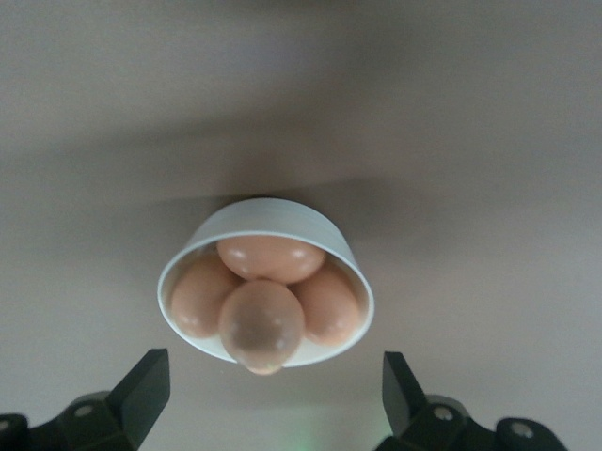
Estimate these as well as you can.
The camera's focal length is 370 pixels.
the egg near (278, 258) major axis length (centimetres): 5
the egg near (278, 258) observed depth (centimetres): 18
